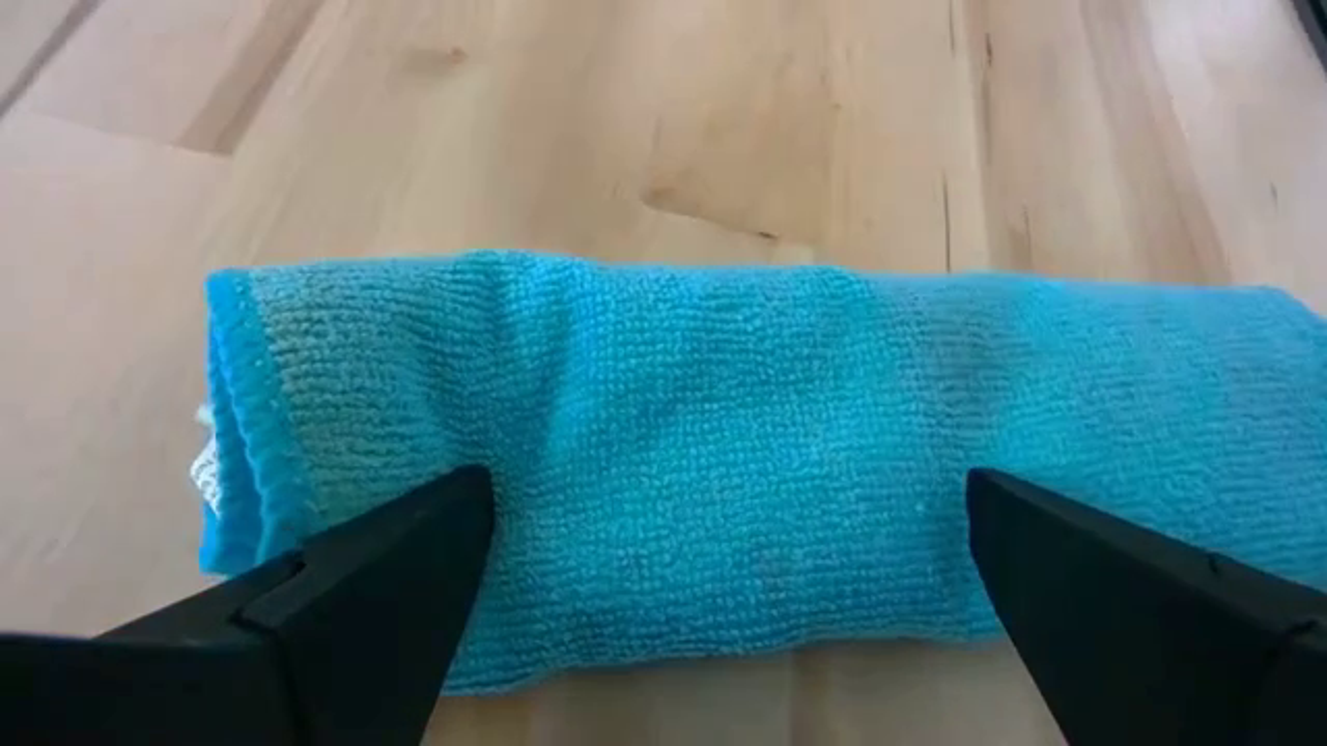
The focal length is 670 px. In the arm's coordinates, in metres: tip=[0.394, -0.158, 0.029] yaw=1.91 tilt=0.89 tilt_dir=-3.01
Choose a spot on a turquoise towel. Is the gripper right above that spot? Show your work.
Turquoise towel: pixel (730, 423)
Going straight down, the gripper lands at: (731, 496)
Gap right in the image ≈ -0.003 m
Gap up in the image ≈ 0.010 m
Image right, in the arm's axes = (cos(yaw), sin(yaw)) = (cos(1.91), sin(1.91)) = (-0.333, 0.943)
Image up, in the arm's axes = (-sin(yaw), cos(yaw)) = (-0.943, -0.333)
Move = gap right × image right + gap up × image up = -0.003 × (-0.333, 0.943) + 0.010 × (-0.943, -0.333) = (-0.008, -0.006) m
Target = tip + move = (0.394, -0.158) + (-0.008, -0.006) = (0.386, -0.164) m
Distance to move = √((-0.008)² + (-0.006)²) = 0.010 m
Lined up (within 0.02 m)? 0.010 < 0.02, so yes
